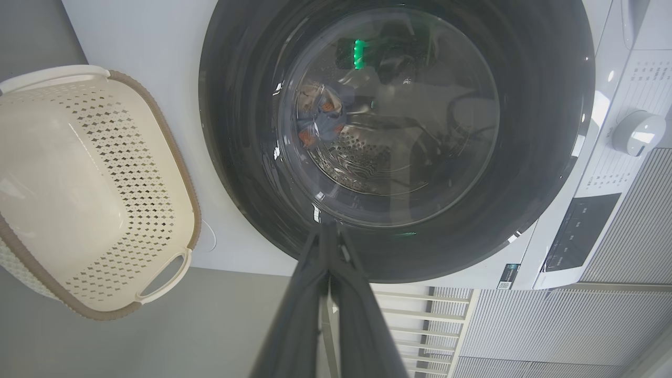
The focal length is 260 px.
Input: Determine whether the point at (x=109, y=258) is positioned at a distance of less than 78 centimetres from the camera. Yes or no?
Output: Yes
Input: Quick check: how far is the point at (x=560, y=65) from the point at (x=160, y=206)?
Output: Approx. 59.5 centimetres
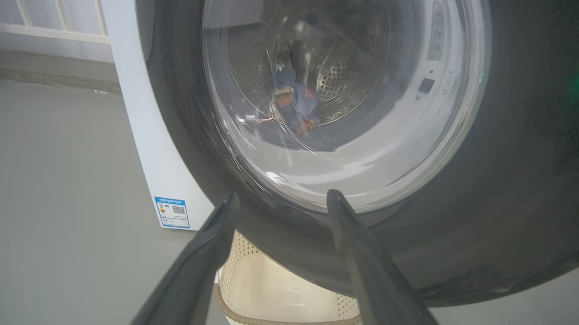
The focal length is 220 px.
Input: Determine whether the point at (x=412, y=29) is positioned at a distance of less than 74 centimetres from the camera. Yes or no?
Output: Yes
Input: Quick check: how far is the point at (x=136, y=116) from the point at (x=294, y=307)?
Output: Approx. 49.1 centimetres
